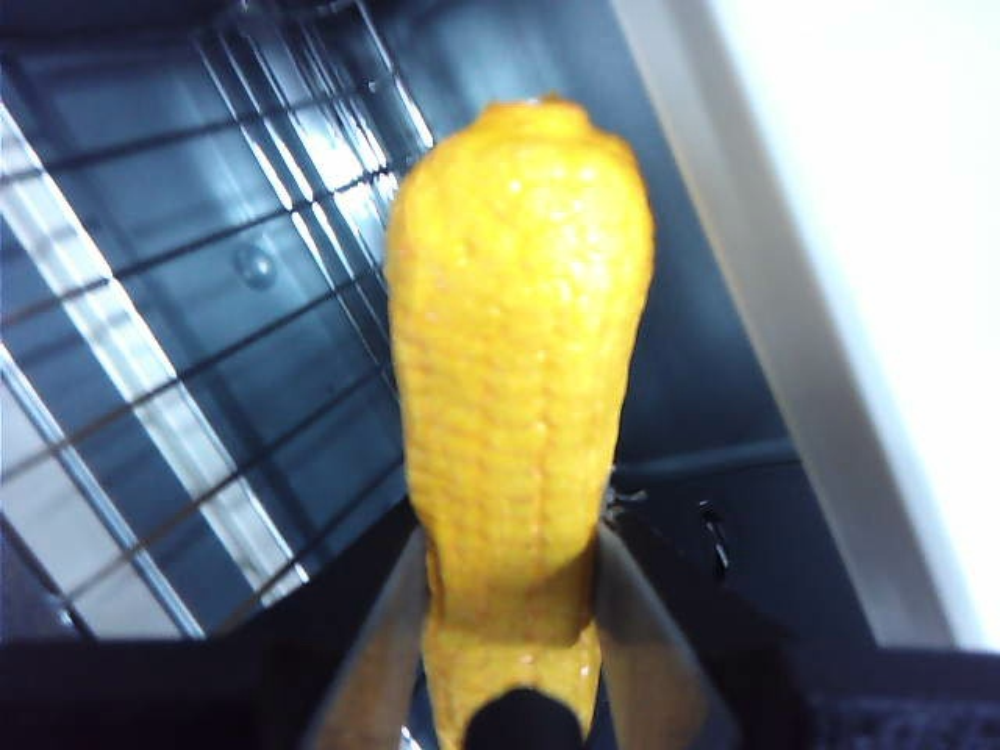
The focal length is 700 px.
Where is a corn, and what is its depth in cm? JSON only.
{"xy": [519, 264], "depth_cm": 8.7}
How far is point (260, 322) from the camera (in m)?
0.252
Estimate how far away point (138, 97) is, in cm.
23.0
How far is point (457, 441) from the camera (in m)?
0.100
